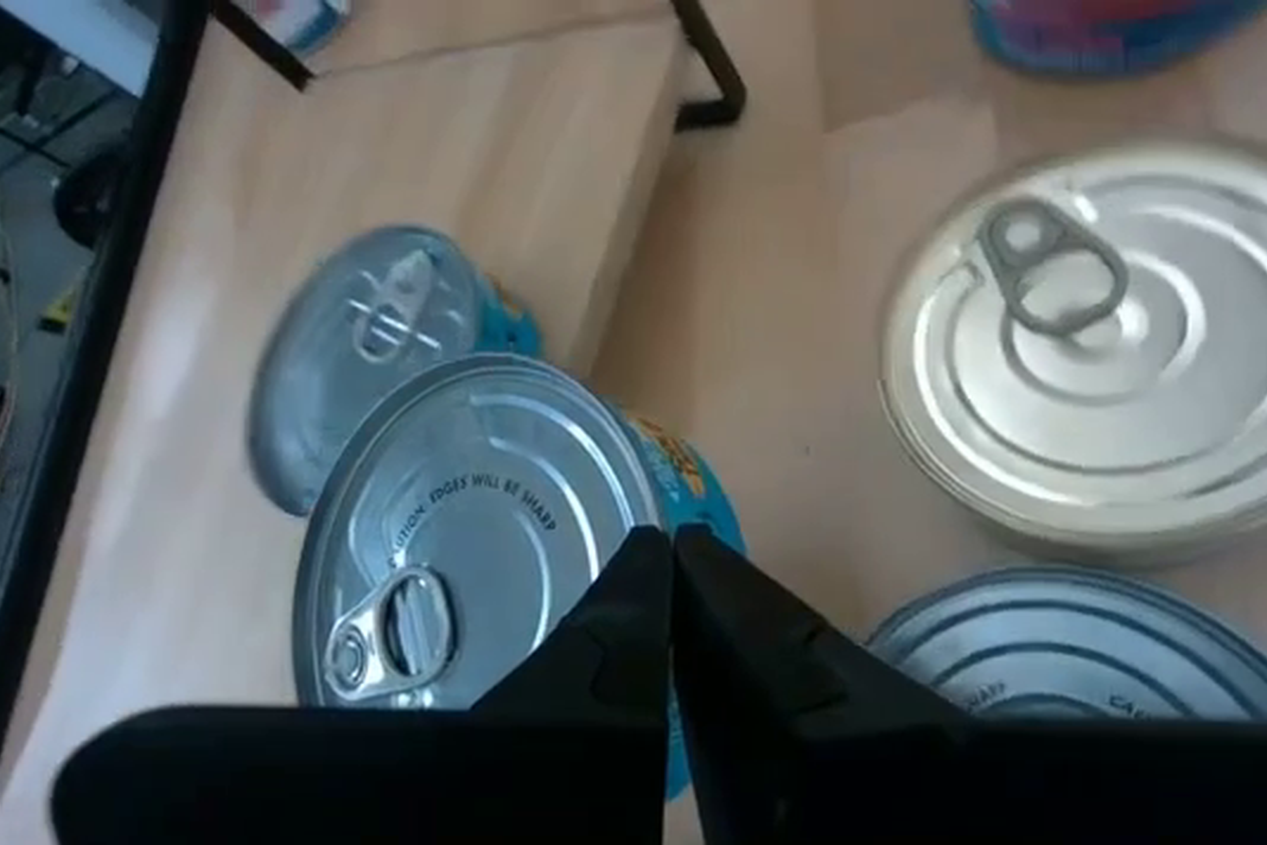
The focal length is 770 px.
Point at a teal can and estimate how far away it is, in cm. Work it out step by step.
Location: (461, 558)
Opposite edges: (298, 691), (588, 390)
Apparent span = √((588 - 298)² + (691 - 390)²) = 418 px
True span ≈ 7.7 cm
Distance = focal length × true span / apparent span = 770 × 7.7 / 418 = 14.2 cm
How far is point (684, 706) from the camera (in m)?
0.092
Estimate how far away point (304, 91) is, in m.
0.338
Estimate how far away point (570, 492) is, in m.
0.124
